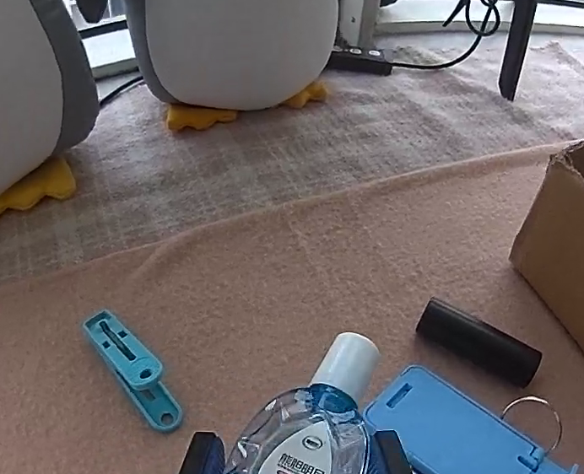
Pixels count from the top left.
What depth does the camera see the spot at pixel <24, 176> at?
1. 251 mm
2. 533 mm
1
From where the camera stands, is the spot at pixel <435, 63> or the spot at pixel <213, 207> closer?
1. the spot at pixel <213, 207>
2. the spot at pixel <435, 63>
1
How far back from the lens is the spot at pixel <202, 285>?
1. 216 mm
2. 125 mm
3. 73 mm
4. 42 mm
1
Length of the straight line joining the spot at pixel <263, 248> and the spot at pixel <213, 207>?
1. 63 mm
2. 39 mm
2
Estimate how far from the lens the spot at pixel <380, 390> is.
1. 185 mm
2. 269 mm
1
